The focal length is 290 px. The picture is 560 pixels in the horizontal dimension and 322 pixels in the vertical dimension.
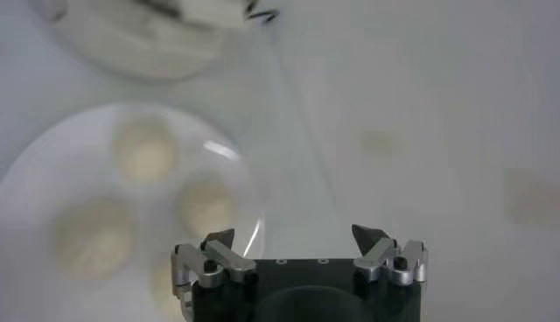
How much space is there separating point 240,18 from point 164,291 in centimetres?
33.8

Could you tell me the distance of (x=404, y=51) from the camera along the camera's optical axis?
1.517ft

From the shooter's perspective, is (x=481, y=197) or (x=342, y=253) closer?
(x=481, y=197)

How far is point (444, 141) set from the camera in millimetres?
446

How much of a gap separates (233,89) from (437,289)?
1.670 ft

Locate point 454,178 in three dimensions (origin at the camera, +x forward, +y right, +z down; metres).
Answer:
(0.446, 0.268, 0.018)

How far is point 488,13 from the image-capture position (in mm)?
379

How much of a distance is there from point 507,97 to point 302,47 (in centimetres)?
37.8

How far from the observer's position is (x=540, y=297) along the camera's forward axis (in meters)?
0.397

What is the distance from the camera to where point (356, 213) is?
0.585m

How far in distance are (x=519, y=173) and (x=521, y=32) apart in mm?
182

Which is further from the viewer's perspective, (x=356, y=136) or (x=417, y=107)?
(x=356, y=136)

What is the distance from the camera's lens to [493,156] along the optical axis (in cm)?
40.4

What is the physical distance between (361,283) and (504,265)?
40.4 cm

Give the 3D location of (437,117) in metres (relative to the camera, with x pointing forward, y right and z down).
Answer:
(0.447, 0.242, -0.076)

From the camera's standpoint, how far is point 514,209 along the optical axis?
0.399 m

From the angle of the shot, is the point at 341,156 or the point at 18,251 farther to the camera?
the point at 341,156

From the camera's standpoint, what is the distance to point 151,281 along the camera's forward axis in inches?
13.87

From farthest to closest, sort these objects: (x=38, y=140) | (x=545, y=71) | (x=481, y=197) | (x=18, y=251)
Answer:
(x=481, y=197) → (x=545, y=71) → (x=38, y=140) → (x=18, y=251)

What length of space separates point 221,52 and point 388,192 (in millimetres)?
411

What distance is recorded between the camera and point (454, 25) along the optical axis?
408 millimetres

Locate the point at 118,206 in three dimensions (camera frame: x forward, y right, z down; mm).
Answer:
(357, -204, 49)

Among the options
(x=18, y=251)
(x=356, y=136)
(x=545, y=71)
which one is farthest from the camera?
(x=356, y=136)
